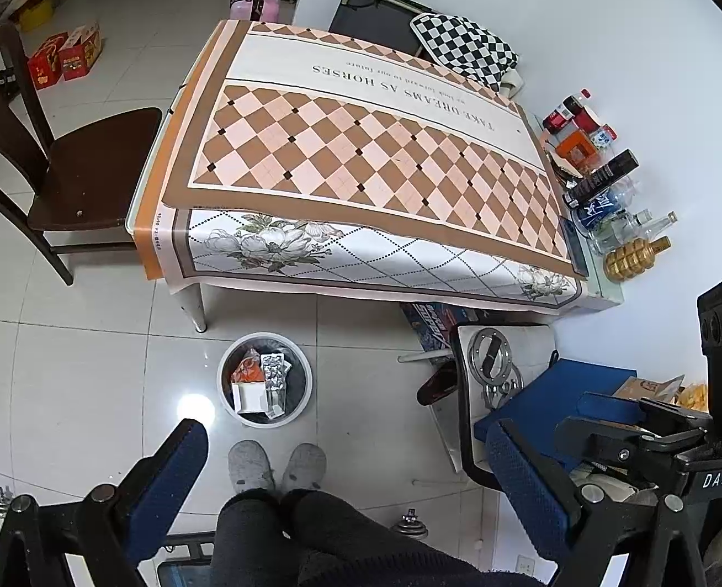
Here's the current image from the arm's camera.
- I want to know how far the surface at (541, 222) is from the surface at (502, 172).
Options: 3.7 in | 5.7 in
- 5.7 in
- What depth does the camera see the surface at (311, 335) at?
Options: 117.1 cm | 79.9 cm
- 117.1 cm
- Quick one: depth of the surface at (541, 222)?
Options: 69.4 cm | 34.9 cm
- 69.4 cm
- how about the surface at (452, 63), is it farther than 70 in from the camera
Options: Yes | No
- No
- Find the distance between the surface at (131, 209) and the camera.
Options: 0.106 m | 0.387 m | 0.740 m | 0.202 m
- 0.387 m
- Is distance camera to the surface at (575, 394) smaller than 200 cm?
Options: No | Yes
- Yes
